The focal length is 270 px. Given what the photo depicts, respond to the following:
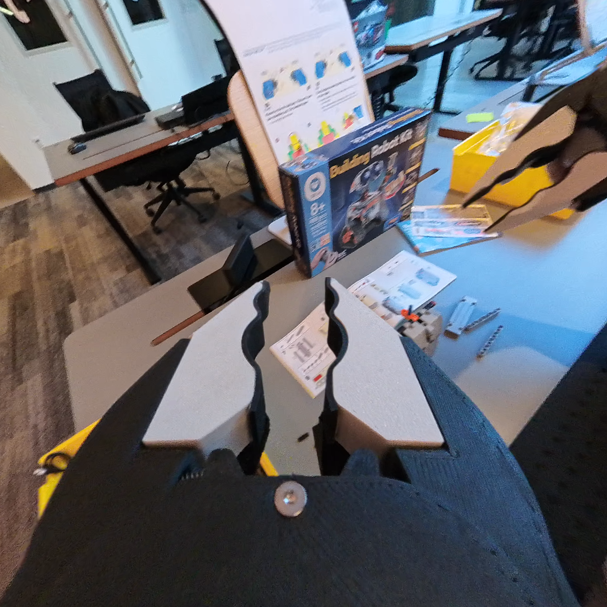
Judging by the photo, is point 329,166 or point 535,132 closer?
point 535,132

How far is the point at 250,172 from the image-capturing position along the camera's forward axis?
215.2cm

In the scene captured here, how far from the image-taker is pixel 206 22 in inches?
140.39

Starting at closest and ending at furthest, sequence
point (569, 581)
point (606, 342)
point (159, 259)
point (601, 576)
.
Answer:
point (569, 581), point (601, 576), point (606, 342), point (159, 259)

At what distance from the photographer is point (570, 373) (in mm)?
376

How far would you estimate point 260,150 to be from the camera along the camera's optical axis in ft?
1.633

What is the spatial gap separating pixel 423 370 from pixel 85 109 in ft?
8.479

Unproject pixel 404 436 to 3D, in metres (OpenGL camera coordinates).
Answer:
(0.024, -0.031, -0.064)

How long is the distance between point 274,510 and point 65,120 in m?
4.775

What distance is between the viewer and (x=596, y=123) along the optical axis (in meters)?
0.239

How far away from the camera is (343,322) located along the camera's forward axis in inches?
4.01

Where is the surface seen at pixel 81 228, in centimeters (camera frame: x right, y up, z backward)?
(-211.2, 71.2, -259.6)

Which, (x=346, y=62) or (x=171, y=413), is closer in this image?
(x=171, y=413)

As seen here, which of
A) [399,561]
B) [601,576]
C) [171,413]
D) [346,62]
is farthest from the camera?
[346,62]

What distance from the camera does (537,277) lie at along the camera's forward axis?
20.16 inches

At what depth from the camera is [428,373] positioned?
80 millimetres

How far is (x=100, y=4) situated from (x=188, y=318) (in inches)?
172.06

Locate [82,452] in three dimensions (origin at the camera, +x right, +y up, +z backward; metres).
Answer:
(-0.050, -0.034, -0.061)

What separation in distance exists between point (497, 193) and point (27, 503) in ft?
6.230

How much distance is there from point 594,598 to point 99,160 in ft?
6.243

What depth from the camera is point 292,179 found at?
44.2 centimetres

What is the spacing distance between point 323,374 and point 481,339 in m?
0.261

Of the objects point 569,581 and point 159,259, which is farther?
point 159,259
